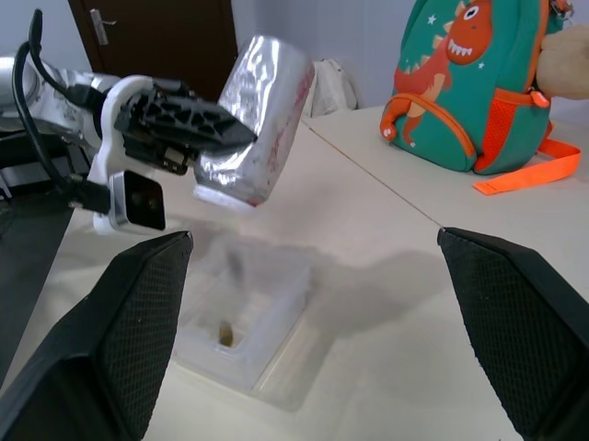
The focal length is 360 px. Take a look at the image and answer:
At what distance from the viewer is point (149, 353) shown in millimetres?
71

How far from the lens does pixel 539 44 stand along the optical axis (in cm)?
41.0

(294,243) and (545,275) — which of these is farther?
(294,243)

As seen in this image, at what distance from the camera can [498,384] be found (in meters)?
0.075

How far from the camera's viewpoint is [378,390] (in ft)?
0.791

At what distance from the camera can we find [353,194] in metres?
0.477

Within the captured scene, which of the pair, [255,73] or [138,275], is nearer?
[138,275]

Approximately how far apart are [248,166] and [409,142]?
0.409 meters

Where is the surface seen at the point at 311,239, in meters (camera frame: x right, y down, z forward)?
(0.024, 0.021, 0.392)

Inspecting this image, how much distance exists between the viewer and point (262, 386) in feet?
0.823

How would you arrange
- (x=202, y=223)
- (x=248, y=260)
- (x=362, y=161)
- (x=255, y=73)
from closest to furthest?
1. (x=255, y=73)
2. (x=248, y=260)
3. (x=202, y=223)
4. (x=362, y=161)

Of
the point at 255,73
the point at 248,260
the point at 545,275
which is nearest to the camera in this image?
the point at 545,275

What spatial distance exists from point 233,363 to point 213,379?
3.2 centimetres

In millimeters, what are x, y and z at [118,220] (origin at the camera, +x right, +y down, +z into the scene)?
(-111, 0, 236)

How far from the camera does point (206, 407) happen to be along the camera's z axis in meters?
0.243

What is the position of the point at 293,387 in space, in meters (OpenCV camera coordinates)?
(0.003, 0.115, 0.248)

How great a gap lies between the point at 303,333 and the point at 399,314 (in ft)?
0.265

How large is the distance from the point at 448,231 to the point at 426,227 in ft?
1.054

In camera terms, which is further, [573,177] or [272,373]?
[573,177]

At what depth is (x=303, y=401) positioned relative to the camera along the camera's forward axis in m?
0.239

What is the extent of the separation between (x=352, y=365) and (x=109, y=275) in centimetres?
22.6

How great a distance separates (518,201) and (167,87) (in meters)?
0.410

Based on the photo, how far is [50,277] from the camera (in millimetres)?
364
